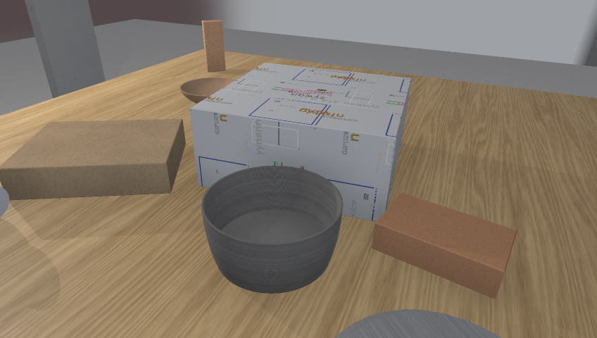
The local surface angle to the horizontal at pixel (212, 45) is 90 degrees.
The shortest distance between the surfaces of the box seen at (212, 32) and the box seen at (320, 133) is 27.4 cm.
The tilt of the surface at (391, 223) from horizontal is 1 degree.
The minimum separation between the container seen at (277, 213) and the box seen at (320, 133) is 1.3 cm.
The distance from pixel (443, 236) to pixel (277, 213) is 13.5 cm.
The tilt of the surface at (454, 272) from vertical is 0 degrees.
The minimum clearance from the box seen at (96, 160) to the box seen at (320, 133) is 2.4 cm.
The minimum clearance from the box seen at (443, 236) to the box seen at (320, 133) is 0.6 cm.
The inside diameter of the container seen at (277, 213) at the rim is 9.9 cm.
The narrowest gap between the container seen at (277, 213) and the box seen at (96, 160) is 7.9 cm.
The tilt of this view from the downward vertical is 61 degrees.
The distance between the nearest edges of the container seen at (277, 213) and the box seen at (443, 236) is 2.8 cm.
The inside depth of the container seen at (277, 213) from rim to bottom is 4.1 cm.
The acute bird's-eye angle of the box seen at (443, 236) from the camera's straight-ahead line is 57 degrees.
